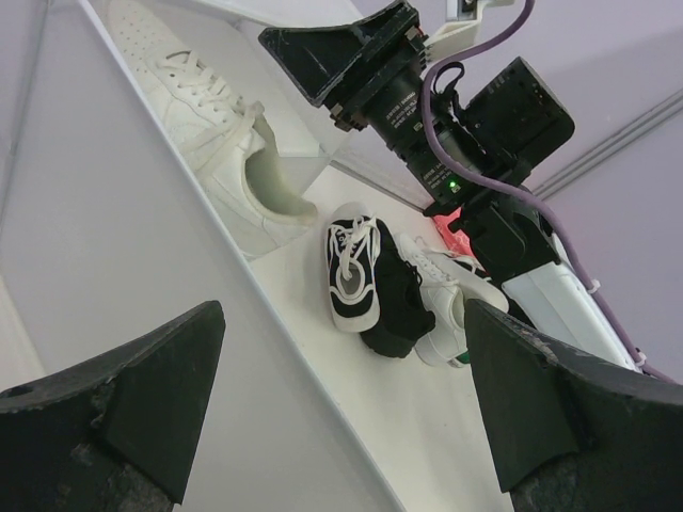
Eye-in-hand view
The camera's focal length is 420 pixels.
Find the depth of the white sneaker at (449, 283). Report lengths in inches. Roughly 30.3 inches.
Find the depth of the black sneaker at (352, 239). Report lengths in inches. Roughly 27.1 inches.
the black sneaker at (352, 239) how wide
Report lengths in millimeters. Roughly 75 millimeters.
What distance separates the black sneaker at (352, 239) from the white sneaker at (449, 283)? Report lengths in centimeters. Roughly 21.1 centimeters.
